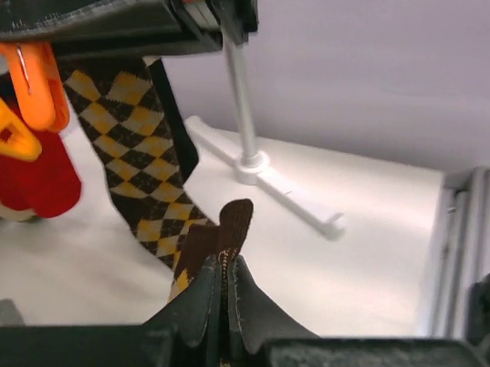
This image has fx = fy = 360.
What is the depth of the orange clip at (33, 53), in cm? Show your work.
True size ≈ 2.0 cm
Endpoints: (8, 66), (50, 45)
Apparent size = √((50 - 8)² + (66 - 45)²) = 47 px
Distance from the camera = focal length × true size / apparent size = 360 × 2.0 / 47 = 15.3 cm
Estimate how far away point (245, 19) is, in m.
0.160
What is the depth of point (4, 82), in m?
0.395
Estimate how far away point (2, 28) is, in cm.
14.5
